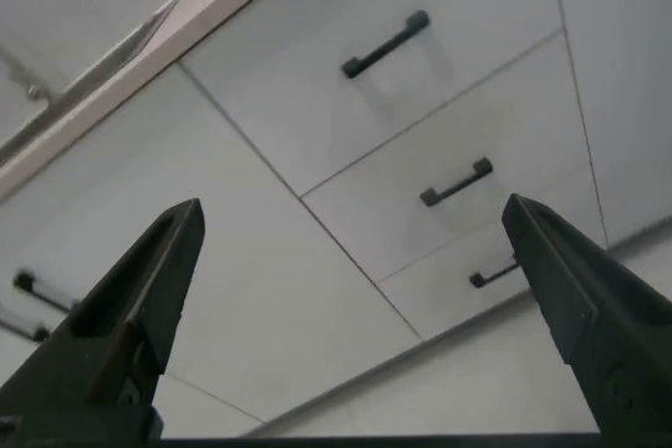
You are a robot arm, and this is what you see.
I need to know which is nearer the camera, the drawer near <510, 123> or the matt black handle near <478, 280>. The drawer.
